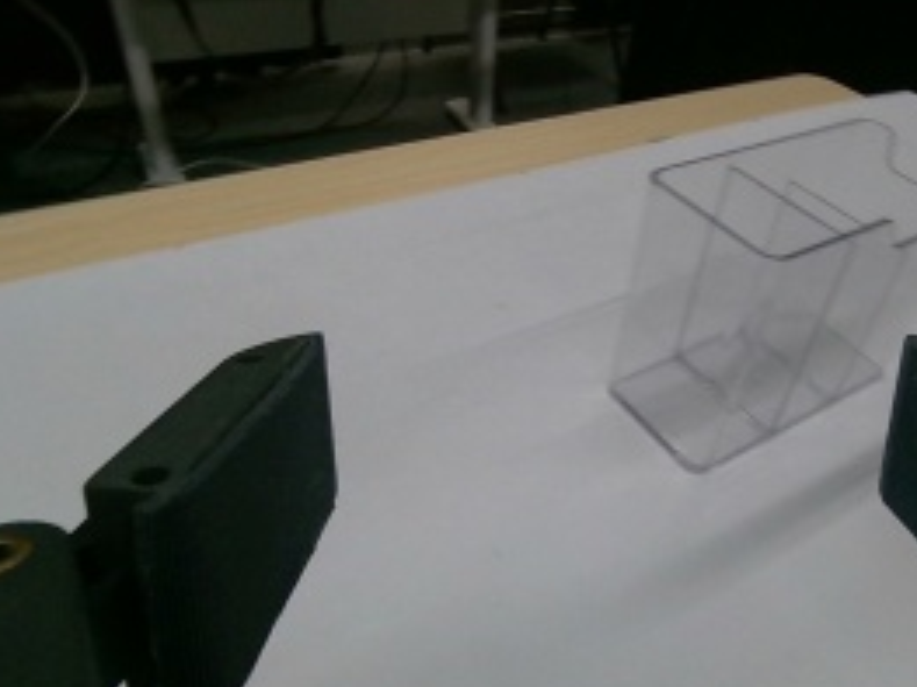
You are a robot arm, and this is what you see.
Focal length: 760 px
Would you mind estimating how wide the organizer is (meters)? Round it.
0.16 metres
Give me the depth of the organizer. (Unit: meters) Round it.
0.33 metres
